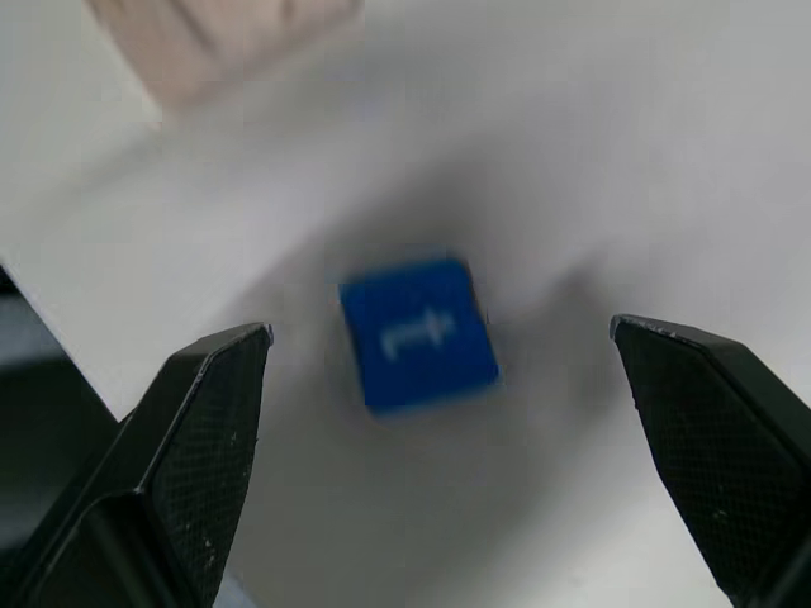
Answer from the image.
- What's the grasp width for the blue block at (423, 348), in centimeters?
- 3.1 centimeters
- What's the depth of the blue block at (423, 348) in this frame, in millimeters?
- 120 millimeters
